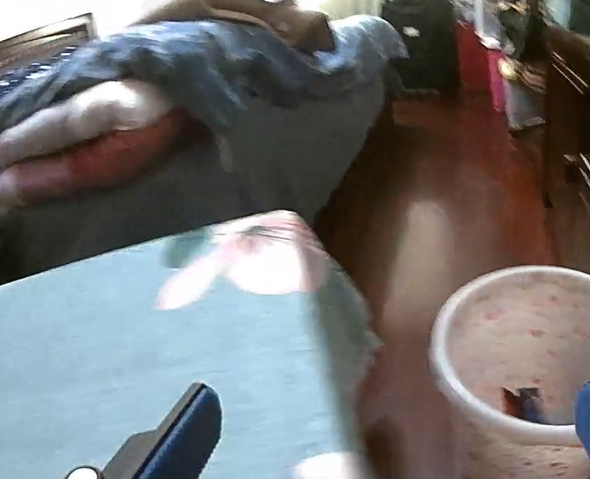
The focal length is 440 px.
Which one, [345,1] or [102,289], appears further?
[345,1]

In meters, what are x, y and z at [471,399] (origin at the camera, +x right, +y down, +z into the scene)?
(0.136, 0.129, 0.314)

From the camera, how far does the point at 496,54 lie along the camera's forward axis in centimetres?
204.4

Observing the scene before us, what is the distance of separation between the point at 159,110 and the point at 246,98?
0.239 meters

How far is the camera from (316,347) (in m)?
0.300

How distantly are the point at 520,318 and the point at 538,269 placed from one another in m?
0.069

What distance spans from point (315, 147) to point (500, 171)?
0.859 meters

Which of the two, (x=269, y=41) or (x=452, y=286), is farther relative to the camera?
(x=452, y=286)

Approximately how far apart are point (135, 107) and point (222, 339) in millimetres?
435

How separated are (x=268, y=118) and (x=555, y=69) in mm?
770

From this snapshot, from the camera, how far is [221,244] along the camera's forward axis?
0.454 m

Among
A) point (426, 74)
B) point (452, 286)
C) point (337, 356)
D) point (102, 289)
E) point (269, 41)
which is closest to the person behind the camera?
point (337, 356)

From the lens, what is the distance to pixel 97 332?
370mm

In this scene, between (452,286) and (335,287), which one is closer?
(335,287)

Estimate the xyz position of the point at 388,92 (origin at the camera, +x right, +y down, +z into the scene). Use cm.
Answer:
(42.9, -71.7, 201.7)

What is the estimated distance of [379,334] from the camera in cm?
101.6

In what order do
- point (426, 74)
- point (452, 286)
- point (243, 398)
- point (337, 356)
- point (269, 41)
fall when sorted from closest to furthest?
point (243, 398), point (337, 356), point (269, 41), point (452, 286), point (426, 74)

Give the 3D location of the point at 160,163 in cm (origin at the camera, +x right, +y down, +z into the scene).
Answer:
(-22.2, -12.3, 69.0)

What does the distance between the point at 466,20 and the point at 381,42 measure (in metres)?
1.102

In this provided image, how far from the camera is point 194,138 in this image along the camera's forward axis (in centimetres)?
71.0

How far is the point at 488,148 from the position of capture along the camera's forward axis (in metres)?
1.816

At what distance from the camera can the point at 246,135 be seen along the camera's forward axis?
0.832 m

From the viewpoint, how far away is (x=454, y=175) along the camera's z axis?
1645 millimetres
